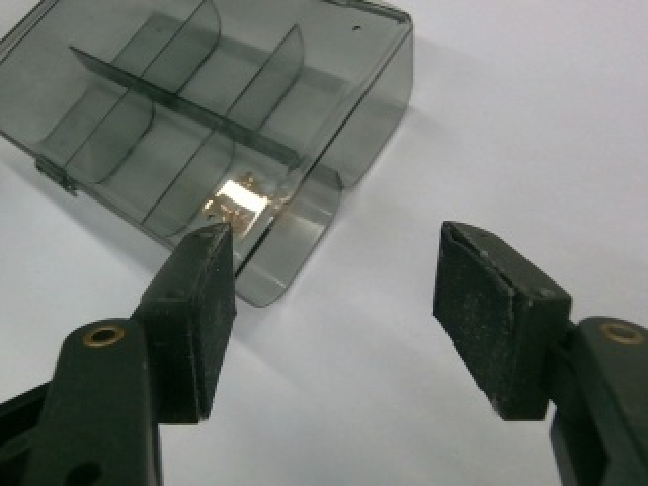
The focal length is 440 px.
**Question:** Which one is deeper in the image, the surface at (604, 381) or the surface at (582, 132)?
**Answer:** surface at (582, 132)

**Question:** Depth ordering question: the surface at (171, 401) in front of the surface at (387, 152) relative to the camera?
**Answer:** Yes

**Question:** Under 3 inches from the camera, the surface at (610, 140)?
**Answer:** No

